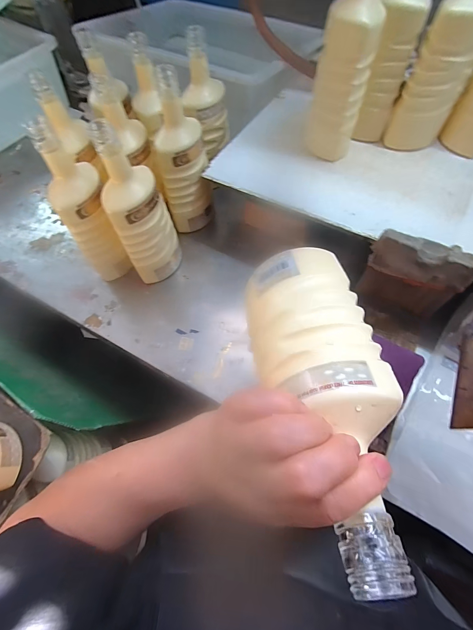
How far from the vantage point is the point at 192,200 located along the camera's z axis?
0.52 meters

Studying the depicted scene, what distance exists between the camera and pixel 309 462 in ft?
0.46

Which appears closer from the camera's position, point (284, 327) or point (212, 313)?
point (284, 327)

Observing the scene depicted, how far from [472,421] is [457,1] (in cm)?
49.6

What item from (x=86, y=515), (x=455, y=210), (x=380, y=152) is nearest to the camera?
(x=86, y=515)

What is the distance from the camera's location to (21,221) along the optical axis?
622mm

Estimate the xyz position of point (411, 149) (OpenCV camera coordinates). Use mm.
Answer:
(300, -284, 494)

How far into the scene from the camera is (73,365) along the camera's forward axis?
0.65m

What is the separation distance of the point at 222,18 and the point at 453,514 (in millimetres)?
1128

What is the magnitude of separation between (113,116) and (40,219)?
337 mm

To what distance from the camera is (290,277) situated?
26.2cm

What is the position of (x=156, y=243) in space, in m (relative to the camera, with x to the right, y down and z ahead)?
(-0.130, -0.116, 0.468)

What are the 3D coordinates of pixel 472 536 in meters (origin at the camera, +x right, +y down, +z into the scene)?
(0.270, 0.254, 0.330)

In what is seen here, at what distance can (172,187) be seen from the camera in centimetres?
49.6

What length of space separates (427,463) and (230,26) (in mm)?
1050

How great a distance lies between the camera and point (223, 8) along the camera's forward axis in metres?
0.74

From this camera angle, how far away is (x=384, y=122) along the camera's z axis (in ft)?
1.57

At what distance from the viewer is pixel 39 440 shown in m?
0.41

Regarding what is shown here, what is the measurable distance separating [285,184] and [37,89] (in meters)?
0.38

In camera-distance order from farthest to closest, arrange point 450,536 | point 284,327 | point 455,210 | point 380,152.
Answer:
1. point 380,152
2. point 455,210
3. point 450,536
4. point 284,327

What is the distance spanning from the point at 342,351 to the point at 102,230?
419mm

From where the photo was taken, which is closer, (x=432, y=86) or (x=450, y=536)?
(x=450, y=536)

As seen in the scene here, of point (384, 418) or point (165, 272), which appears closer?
point (384, 418)
